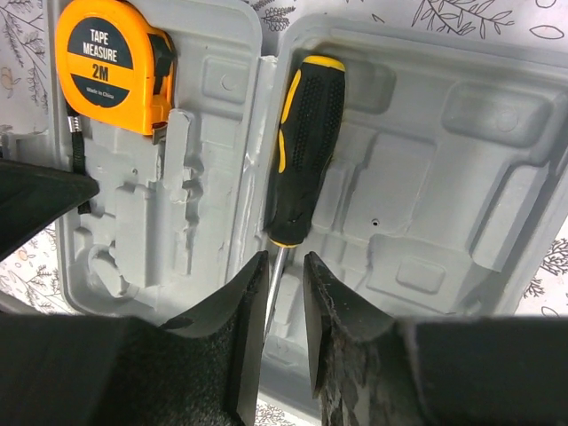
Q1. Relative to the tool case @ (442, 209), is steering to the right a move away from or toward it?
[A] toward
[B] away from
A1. [A] toward

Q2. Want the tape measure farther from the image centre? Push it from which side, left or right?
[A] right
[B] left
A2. [A] right

